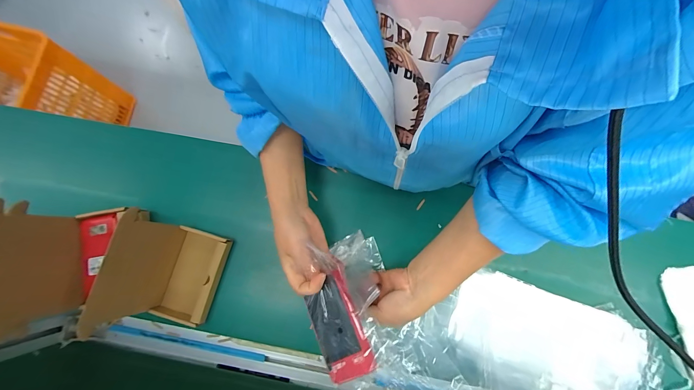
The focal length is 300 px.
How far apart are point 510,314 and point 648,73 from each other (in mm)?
438

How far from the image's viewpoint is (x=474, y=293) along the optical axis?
1.510 feet

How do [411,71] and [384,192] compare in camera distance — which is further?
[384,192]

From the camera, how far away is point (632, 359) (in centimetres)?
42.9

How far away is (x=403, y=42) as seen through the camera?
17.4cm

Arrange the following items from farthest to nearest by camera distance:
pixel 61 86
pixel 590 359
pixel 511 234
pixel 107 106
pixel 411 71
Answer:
pixel 107 106
pixel 61 86
pixel 590 359
pixel 511 234
pixel 411 71

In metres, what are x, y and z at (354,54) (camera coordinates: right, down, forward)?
(0.005, -0.085, 0.180)

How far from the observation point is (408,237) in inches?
18.88

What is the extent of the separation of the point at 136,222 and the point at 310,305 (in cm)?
25.3

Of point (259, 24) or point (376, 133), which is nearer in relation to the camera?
point (259, 24)

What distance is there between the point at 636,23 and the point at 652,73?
0.021 m

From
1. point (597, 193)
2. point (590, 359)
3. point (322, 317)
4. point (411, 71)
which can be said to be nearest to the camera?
point (411, 71)

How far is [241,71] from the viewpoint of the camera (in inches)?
9.73

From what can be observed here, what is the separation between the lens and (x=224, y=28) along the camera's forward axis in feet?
0.722

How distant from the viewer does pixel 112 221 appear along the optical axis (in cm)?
45.2

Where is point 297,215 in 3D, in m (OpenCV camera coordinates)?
(-0.063, 0.026, 0.378)

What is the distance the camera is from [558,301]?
439 mm

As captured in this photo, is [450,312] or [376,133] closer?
[376,133]

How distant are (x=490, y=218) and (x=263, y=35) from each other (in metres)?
0.257

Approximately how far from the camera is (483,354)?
0.439m

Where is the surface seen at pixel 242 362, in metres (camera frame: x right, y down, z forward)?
(-0.162, 0.259, 0.463)

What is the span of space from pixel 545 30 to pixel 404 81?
80 millimetres

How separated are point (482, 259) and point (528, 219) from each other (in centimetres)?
8.0
